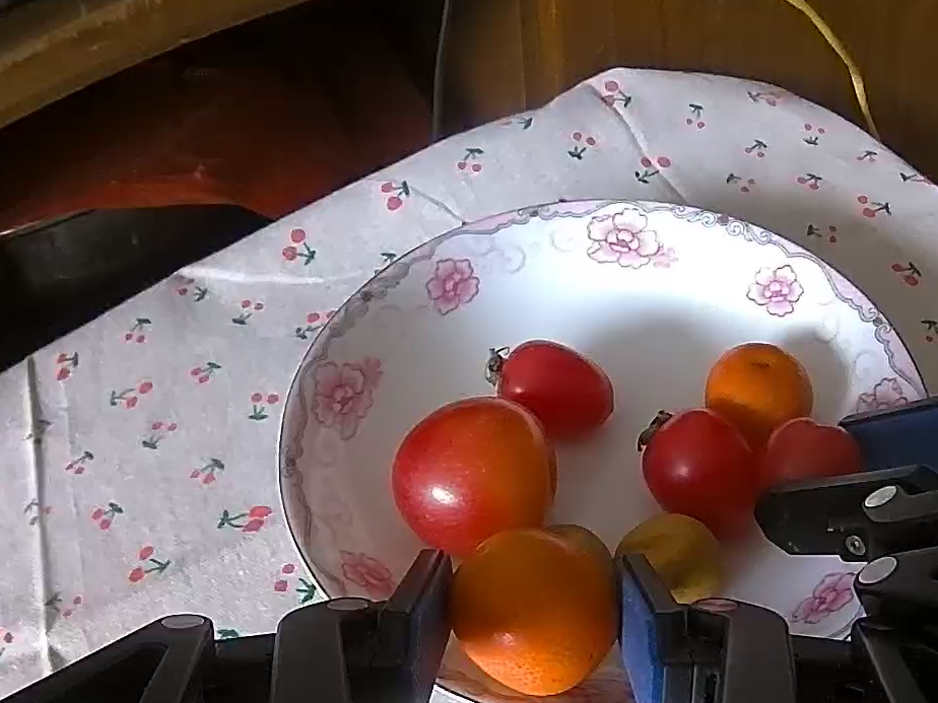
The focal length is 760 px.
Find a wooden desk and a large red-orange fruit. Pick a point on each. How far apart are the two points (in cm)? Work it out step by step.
Wooden desk: at (694, 32), depth ≈ 35.0 cm
Large red-orange fruit: at (472, 473), depth ≈ 18.0 cm
Difference across the image ≈ 22.4 cm
Depth difference = 35.0 - 18.0 = 17.0 cm
Total distance = √(difference across the image² + depth difference²) = √(22.4² + 17.0²) = 28.1 cm
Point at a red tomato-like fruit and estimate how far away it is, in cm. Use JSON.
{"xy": [807, 452], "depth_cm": 17.9}
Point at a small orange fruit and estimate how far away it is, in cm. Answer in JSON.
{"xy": [533, 610], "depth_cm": 13.8}
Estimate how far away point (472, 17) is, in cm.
39.4
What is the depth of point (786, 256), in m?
0.242
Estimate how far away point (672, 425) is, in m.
0.197
